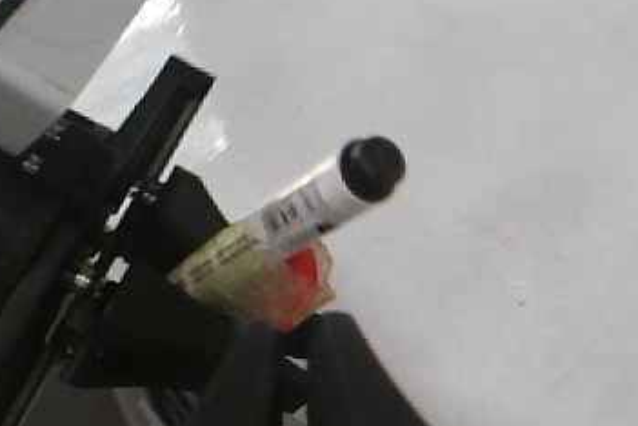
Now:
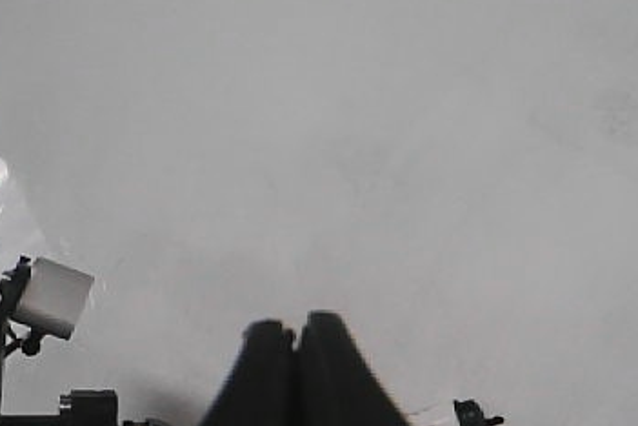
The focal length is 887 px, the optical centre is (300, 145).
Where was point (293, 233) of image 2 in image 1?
[517, 97]
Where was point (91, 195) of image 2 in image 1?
[279, 28]
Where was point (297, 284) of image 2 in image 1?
[516, 157]
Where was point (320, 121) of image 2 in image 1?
out of view
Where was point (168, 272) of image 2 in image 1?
[357, 122]
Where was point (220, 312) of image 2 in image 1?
[415, 174]
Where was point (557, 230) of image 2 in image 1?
out of view
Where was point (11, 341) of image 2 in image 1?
moved
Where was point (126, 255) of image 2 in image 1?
[311, 98]
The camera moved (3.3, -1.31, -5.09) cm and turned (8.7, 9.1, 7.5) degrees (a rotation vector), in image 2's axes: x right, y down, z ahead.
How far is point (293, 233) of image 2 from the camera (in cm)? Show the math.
In image 1: (517, 97)
Lens distortion: small
Without the rotation = (517, 97) rotated by (-8.7, -9.1, -7.5) degrees = (373, 213)
Parallax in x = 373 - 293 = 80 px
Pixels from centre = 373 - 300 = 73 px
Depth = (focal length * move right - pixels from centre * move ahead) / parallax = (887 * 3.3 - 73 * (-5.09)) / 80 = (2927.1 - (-371.57)) / 80 = 3298.67 / 80 = 41.2 cm
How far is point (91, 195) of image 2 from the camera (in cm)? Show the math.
In image 1: (279, 28)
Lens distortion: small
Without the rotation = (279, 28) rotated by (-8.7, -9.1, -7.5) degrees = (131, 175)
Parallax in x = 131 - 91 = 40 px
Pixels from centre = 131 - 300 = -169 px
Depth = (focal length * move right - pixels from centre * move ahead) / parallax = (887 * 3.3 - (-169) * (-5.09)) / 40 = (2927.1 - 860.21) / 40 = 2066.89 / 40 = 51.7 cm
